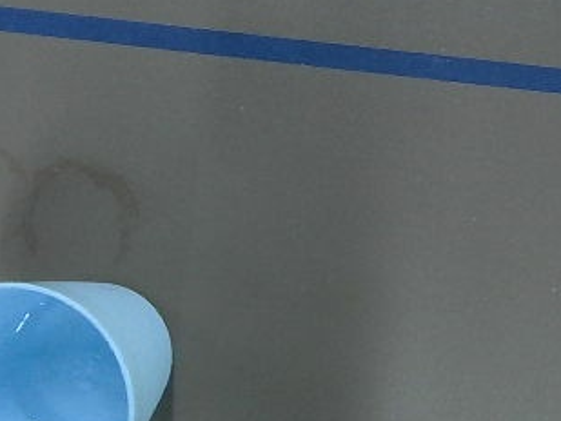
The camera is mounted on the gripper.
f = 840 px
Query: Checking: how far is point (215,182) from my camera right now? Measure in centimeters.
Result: Close to 34.1 cm.
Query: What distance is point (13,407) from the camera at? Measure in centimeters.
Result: The depth is 33.3 cm.
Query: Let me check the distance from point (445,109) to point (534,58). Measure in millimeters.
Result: 41 mm
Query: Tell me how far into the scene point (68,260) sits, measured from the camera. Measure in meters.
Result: That's 0.351 m.
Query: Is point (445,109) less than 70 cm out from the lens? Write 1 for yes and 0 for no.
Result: 1
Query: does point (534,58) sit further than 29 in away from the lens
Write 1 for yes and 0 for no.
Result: 0
